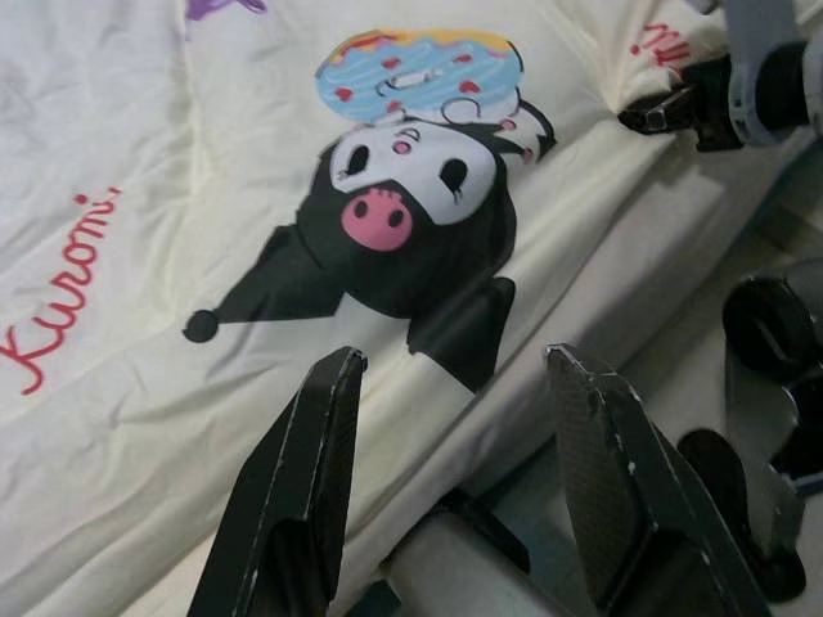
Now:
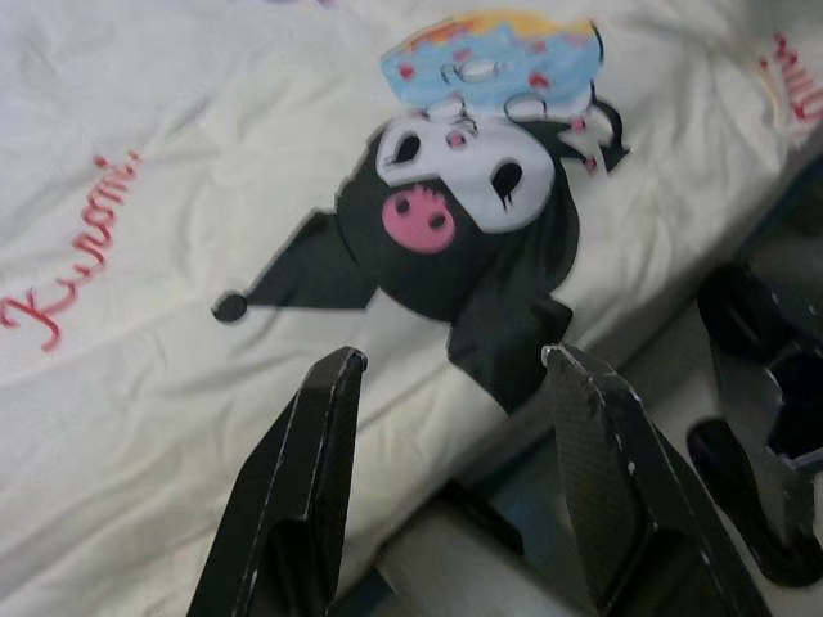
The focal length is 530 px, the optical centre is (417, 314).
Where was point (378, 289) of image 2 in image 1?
[345, 293]
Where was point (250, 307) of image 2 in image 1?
[221, 326]
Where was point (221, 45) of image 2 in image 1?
[182, 80]
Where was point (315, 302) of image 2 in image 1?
[285, 313]
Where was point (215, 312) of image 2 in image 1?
[188, 334]
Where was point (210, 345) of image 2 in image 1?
[186, 366]
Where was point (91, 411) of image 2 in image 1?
[75, 443]
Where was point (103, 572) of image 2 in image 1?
[95, 601]
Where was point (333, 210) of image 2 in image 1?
[294, 223]
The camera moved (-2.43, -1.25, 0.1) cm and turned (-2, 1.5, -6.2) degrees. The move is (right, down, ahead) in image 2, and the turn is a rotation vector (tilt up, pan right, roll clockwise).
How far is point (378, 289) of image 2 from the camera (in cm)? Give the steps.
Match in image 1: (345, 293)
Lens distortion: small
Corrected for the turn = (345, 293) rotated by (2, -1.5, 6.2) degrees = (334, 266)
Shift in x = 334 − 378 = -44 px
Pixels from centre = 334 − 417 = -83 px
Depth = (focal length × move right − pixels from centre × move ahead) ÷ shift = (530 × (-2.43) − (-83) × 0.1) ÷ (-44) = (-1287.9 − (-8.3)) ÷ (-44) = -1279.6 ÷ (-44) = 29.1 cm
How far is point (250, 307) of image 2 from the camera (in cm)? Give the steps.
Match in image 1: (221, 326)
Lens distortion: small
Corrected for the turn = (221, 326) rotated by (2, -1.5, 6.2) degrees = (206, 285)
Shift in x = 206 − 250 = -44 px
Pixels from centre = 206 − 417 = -211 px
Depth = (focal length × move right − pixels from centre × move ahead) ÷ shift = (530 × (-2.43) − (-211) × 0.1) ÷ (-44) = (-1287.9 − (-21.1)) ÷ (-44) = -1266.8 ÷ (-44) = 28.8 cm
